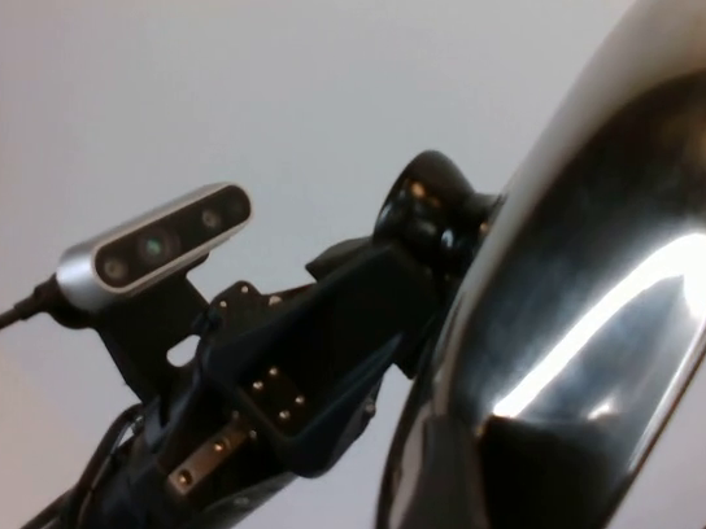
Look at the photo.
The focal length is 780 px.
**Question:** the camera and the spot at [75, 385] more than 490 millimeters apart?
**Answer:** yes

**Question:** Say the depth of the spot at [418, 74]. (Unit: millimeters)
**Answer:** Approximately 686 millimeters.

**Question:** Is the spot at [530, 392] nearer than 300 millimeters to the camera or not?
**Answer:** yes

